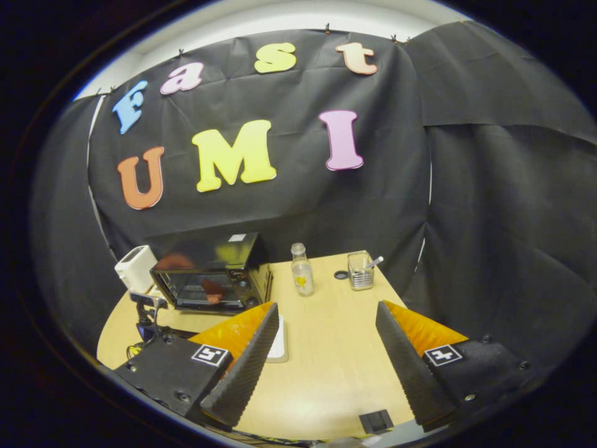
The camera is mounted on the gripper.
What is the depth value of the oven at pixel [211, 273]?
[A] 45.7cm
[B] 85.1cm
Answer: [A]
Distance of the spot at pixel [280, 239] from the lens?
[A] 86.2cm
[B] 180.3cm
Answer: [A]
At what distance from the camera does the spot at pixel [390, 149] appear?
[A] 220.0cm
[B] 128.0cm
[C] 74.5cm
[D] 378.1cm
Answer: [C]
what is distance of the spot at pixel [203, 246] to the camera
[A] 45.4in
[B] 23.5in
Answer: [B]
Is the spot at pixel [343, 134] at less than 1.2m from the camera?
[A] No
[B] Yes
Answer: [B]
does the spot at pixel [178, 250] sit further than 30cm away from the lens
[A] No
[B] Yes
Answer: [B]
